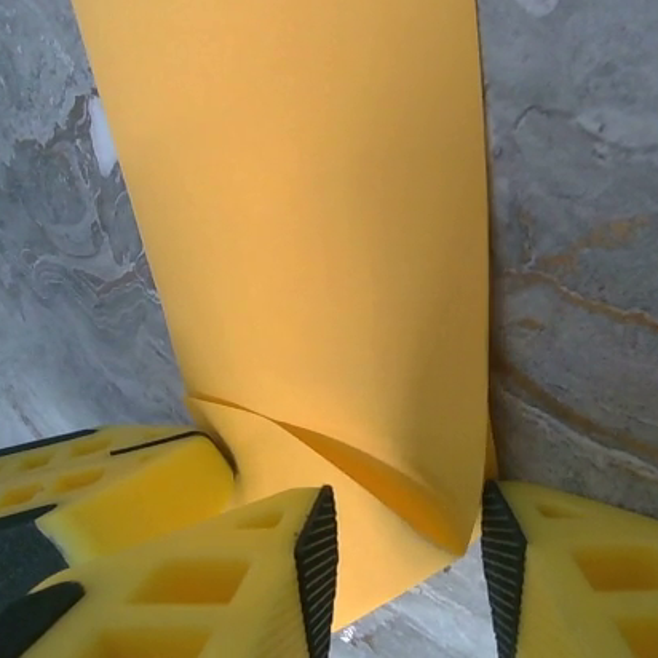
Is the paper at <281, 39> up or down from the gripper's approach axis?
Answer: up
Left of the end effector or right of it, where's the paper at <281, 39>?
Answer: left
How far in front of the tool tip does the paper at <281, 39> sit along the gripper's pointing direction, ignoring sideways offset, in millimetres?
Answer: 28
